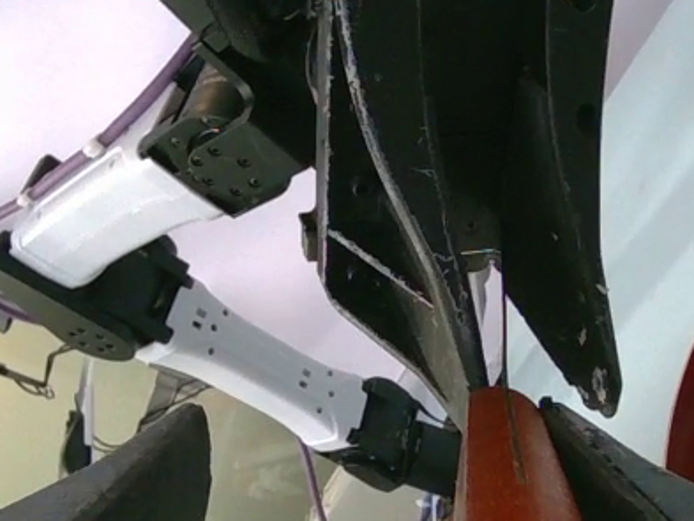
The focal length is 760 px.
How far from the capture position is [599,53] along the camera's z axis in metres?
0.213

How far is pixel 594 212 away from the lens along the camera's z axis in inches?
8.23

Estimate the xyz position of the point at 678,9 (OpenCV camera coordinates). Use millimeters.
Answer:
(301, -226, 695)

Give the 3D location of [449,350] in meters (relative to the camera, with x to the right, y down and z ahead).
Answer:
(0.026, 0.023, 0.192)

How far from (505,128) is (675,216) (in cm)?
38.1

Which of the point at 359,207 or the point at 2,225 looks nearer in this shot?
the point at 359,207

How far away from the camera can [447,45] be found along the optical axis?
8.67 inches

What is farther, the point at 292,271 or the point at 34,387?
the point at 34,387

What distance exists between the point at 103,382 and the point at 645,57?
30.22 inches

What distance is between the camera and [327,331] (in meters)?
1.042

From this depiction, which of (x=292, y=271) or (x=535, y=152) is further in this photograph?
(x=292, y=271)

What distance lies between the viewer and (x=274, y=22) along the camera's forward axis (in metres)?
0.292

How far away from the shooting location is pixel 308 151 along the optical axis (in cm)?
33.4

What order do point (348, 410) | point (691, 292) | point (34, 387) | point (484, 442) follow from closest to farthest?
point (484, 442), point (691, 292), point (348, 410), point (34, 387)

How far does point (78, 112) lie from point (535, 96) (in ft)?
2.503

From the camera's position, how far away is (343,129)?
218 millimetres

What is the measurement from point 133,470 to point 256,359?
51.7 cm

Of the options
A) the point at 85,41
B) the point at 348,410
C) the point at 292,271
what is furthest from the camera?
the point at 292,271

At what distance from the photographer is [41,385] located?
3.700 ft

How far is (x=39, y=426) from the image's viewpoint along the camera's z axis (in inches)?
64.65

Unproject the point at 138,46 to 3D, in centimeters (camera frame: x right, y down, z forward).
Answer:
(-22.1, -22.6, 83.8)

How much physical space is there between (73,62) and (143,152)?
0.539 m

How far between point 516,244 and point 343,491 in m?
0.962
